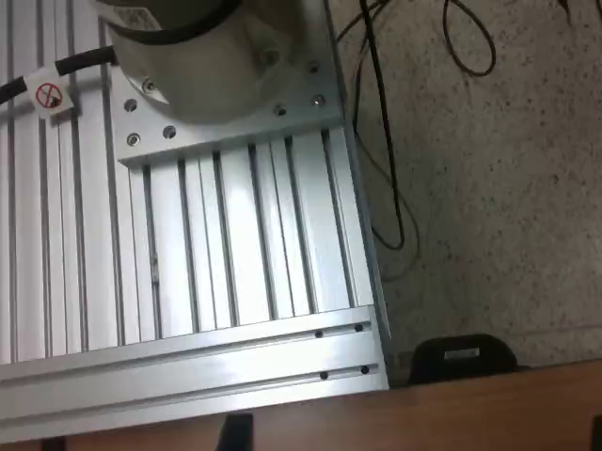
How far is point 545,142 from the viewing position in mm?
1211

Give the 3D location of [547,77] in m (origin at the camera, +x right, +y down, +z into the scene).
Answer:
(0.530, -0.321, 1.242)

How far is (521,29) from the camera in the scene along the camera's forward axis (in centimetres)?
127.7

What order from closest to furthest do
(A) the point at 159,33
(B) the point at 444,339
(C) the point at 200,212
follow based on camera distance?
(A) the point at 159,33, (C) the point at 200,212, (B) the point at 444,339

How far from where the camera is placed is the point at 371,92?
1306 mm

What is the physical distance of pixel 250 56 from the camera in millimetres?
408

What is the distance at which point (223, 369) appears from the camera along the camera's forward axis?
0.426 meters

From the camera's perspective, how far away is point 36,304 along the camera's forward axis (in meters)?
0.468

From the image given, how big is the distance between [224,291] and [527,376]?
0.240 meters

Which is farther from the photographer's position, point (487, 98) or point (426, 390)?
point (487, 98)

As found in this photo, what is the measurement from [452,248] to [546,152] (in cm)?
27.9

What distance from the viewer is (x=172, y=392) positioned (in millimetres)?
427

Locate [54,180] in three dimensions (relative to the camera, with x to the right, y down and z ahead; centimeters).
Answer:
(-20.9, -4.0, 49.3)

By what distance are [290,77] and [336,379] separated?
0.755 ft

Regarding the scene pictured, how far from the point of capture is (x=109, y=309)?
45.7 centimetres

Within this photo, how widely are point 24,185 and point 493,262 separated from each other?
3.035 ft

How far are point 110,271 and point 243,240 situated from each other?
11.1 cm

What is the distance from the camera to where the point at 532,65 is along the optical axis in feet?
4.116

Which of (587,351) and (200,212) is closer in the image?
(200,212)

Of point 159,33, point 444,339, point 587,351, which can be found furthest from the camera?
point 587,351

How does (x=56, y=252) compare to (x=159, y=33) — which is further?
(x=56, y=252)

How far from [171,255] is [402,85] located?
38.08 inches

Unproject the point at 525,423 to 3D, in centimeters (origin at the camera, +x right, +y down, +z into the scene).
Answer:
(16.9, 14.7, 43.6)
